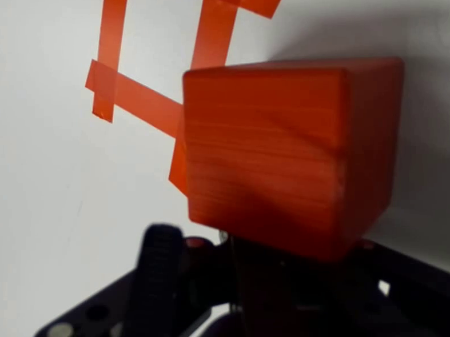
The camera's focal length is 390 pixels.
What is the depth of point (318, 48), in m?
0.140
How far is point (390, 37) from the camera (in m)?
0.124
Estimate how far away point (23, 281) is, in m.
0.381
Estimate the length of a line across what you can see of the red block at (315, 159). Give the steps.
Actual size ≈ 6.8 cm
Endpoints: (182, 159), (395, 159)
Size in the image = 395 − 182 = 213 px
